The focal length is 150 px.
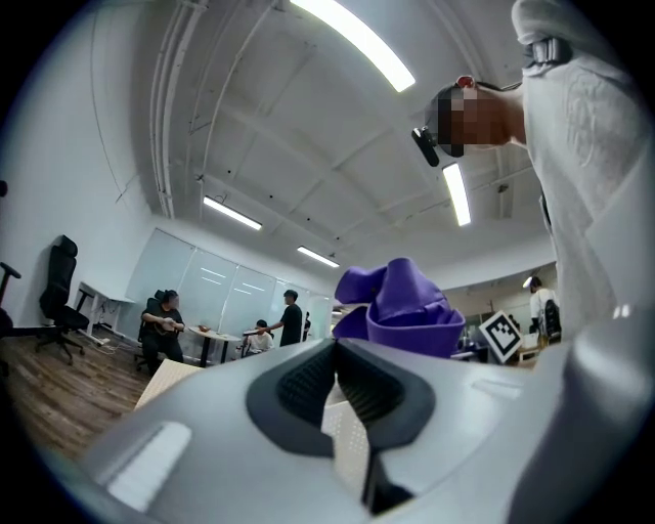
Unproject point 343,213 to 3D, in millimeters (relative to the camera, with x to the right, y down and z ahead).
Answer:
(317, -1127, 3541)

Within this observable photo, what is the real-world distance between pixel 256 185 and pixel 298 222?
127.9cm

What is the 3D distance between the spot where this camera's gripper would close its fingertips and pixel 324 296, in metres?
4.941

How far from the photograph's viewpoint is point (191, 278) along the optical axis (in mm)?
2665

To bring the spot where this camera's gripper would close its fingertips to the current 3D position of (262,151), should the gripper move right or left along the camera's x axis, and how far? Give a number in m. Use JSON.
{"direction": "left", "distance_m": 1.206}

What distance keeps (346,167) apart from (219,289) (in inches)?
143.92

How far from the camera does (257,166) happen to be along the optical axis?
2545 millimetres

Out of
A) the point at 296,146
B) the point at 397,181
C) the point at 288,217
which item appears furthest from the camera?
the point at 288,217

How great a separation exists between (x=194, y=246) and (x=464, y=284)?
6038 millimetres

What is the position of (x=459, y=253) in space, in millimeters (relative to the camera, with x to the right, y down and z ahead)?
(2980, -179, 2959)

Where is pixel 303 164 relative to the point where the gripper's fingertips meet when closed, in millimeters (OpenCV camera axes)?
(-486, -1806, 2393)

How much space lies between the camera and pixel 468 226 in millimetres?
2913

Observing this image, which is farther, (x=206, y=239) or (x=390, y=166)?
(x=206, y=239)

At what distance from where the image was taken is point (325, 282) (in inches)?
201.83

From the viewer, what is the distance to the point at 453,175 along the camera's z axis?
1362 mm

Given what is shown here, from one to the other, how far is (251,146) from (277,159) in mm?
531

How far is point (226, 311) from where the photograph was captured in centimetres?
299.0

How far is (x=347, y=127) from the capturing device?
73.53 inches

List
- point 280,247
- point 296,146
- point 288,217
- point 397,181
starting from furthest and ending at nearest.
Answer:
point 280,247
point 288,217
point 397,181
point 296,146

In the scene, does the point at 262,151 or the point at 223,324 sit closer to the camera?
the point at 262,151

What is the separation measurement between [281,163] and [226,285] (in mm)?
2869

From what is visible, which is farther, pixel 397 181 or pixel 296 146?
pixel 397 181

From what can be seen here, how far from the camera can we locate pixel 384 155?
2.189m

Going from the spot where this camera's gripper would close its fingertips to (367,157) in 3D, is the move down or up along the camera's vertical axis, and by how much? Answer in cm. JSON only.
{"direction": "up", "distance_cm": 180.6}

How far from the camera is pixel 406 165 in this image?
2.275 m

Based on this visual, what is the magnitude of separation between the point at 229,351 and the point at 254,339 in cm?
85.9

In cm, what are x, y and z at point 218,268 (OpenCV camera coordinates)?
(-257.5, 17.7, 311.8)
